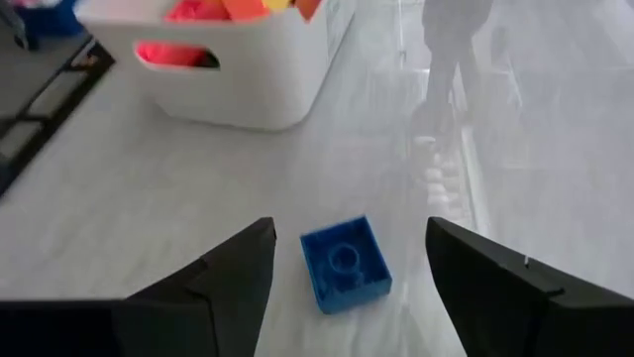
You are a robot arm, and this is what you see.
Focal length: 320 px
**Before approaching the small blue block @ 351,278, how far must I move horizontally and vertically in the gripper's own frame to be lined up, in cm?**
right: 0.4 / down: 3.4

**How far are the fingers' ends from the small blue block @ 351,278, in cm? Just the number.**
3.9

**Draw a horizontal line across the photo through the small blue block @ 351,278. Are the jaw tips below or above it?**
above

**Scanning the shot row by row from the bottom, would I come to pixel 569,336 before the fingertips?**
yes

